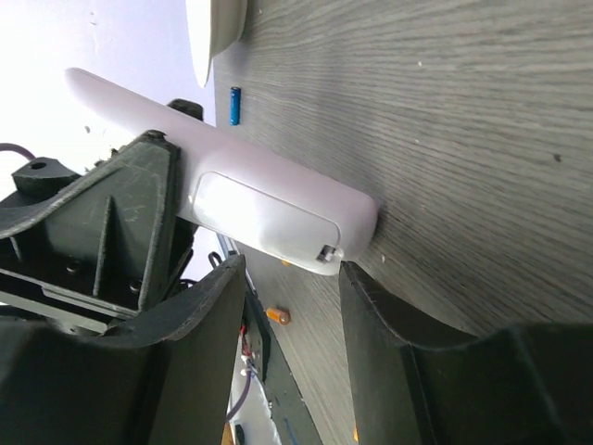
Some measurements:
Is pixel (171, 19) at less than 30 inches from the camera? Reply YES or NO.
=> YES
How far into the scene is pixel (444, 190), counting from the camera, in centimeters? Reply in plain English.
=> In camera coordinates, pixel (444, 190) has a depth of 11.7 centimeters.
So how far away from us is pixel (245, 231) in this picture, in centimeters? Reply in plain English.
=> Relative to the camera, pixel (245, 231) sits at a depth of 14.7 centimeters.
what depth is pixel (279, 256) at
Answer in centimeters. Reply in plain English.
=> Relative to the camera, pixel (279, 256) sits at a depth of 15.5 centimeters.
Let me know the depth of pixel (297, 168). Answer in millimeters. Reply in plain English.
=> The range from the camera to pixel (297, 168) is 148 millimeters.
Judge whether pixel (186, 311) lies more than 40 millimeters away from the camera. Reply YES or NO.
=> YES
